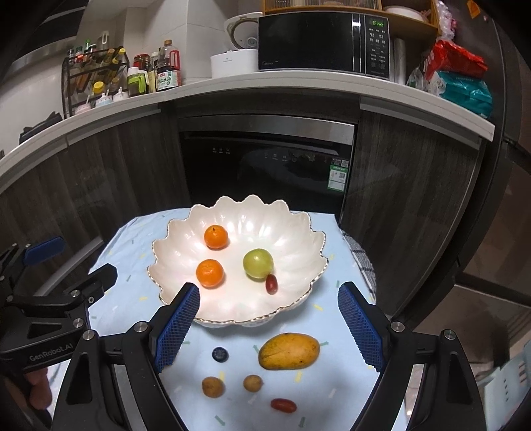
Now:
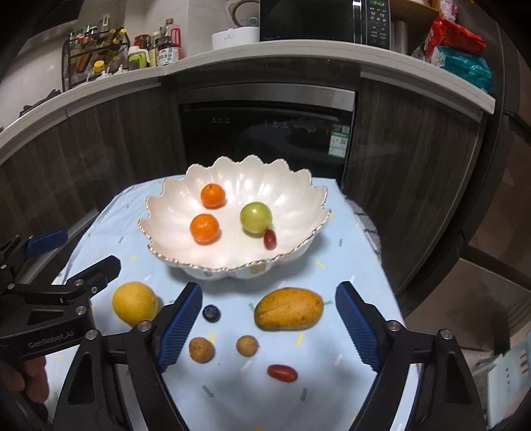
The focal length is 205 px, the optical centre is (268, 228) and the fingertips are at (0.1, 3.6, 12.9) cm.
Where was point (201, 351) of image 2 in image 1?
[213, 389]
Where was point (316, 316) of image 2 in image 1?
[313, 359]
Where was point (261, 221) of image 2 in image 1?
[263, 268]
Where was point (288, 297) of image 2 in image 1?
[289, 344]
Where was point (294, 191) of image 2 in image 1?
[294, 234]
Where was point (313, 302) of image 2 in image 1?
[310, 347]
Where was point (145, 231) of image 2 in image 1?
[154, 279]
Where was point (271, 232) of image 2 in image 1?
[272, 277]
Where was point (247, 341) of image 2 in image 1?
[253, 380]
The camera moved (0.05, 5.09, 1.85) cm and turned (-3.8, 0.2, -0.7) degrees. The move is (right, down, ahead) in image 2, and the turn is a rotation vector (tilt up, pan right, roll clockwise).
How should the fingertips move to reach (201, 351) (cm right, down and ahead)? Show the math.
Match in image 1: (213, 389)
Lens distortion: too large to triangulate
Depth ≈ 17.1 cm
Right of the camera ≈ -6.7 cm
Down from the camera ≈ 12.3 cm
From the fingertips = (right, down, depth) - fingertips = (-6.7, 12.3, 17.1) - (0.1, 3.6, 12.9) = (-6.8, 8.7, 4.2) cm
Would closing now pinch that exact spot? no
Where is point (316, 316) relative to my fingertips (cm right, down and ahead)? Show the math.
Match in image 1: (313, 359)
Lens distortion: too large to triangulate
Depth ≈ 19.7 cm
Right of the camera ≈ 5.1 cm
Down from the camera ≈ 9.3 cm
From the fingertips = (right, down, depth) - fingertips = (5.1, 9.3, 19.7) - (0.1, 3.6, 12.9) = (5.0, 5.7, 6.8) cm
Would closing now pinch that exact spot? no
